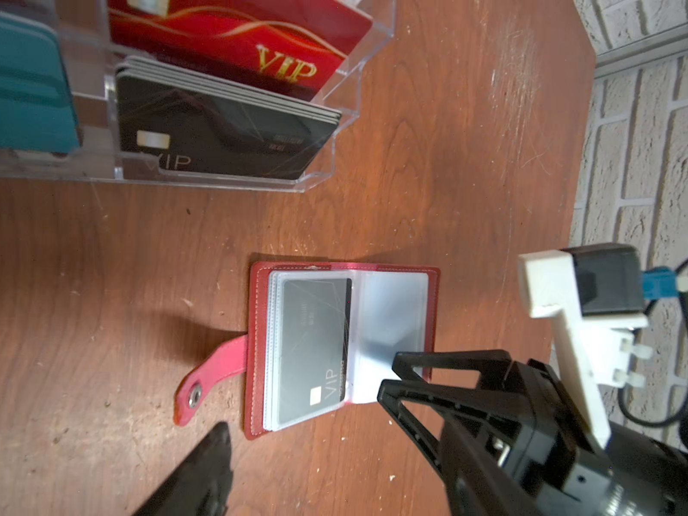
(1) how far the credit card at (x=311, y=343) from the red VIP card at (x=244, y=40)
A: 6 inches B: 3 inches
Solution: A
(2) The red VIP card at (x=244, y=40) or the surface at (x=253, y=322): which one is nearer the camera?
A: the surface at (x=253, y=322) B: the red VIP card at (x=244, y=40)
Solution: B
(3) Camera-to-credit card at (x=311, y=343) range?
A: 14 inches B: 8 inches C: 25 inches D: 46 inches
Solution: B
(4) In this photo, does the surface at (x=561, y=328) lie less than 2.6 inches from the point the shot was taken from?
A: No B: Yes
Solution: A
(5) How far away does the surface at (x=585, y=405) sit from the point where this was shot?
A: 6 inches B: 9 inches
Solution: A
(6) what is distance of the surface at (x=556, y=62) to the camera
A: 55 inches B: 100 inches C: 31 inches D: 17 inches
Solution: D
